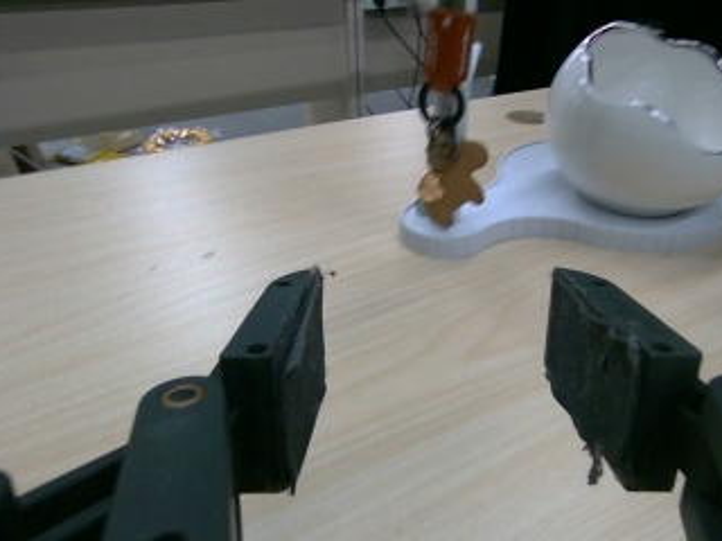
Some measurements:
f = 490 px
From where this photo was taken, how far away is the small gingerbread-man charm at x=454, y=183?
about 28.7 cm
Can you see whether point x=565, y=48 or point x=533, y=485 is farther from the camera?
point x=565, y=48
How far is point x=565, y=48 from the small gingerbread-man charm at x=454, y=183?
about 130.2 cm
Is point x=307, y=222 or point x=14, y=113 the nearer one?
point x=307, y=222
What depth would a depth sensor at the camera report for point x=538, y=82?
about 141.5 cm
How far away from the viewer does point x=55, y=28 sit?
about 129.4 cm
